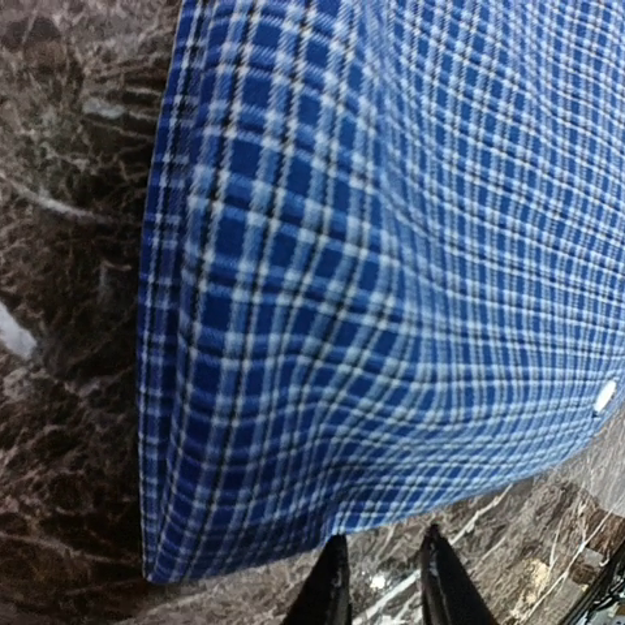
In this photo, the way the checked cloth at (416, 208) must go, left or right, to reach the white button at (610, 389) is right.
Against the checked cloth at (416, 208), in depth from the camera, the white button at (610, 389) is farther.
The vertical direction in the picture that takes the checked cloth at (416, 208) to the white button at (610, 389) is down.
